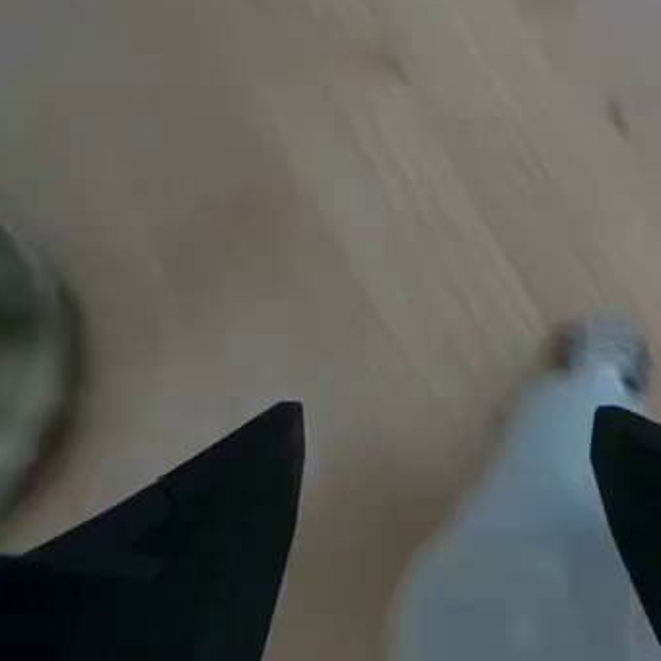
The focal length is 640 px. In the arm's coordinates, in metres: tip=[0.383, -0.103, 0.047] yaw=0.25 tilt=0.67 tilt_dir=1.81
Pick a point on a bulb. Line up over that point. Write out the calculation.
Bulb: at (525, 525)
Spot straight below the gripper: (426, 451)
Error right in the picture: about 0.023 m
Error up in the picture: about -0.017 m
Picture right, in the arm's axes = (cos(yaw), sin(yaw)) = (cos(0.25), sin(0.25)) = (0.969, 0.247)
Picture up, in the arm's axes = (-sin(yaw), cos(yaw)) = (-0.247, 0.969)
Move = error right * picture right + error up * picture up = 0.023 * (0.969, 0.247) + (-0.017) * (-0.247, 0.969) = (0.026, -0.011) m
Goal = tip + move = (0.383, -0.103) + (0.026, -0.011) = (0.409, -0.114) m
Length of the move = sqrt(0.026^2 + (-0.011)^2) = 0.028 m
Lined up before moving (within 0.02 m)? 0.028 >= 0.02, so no
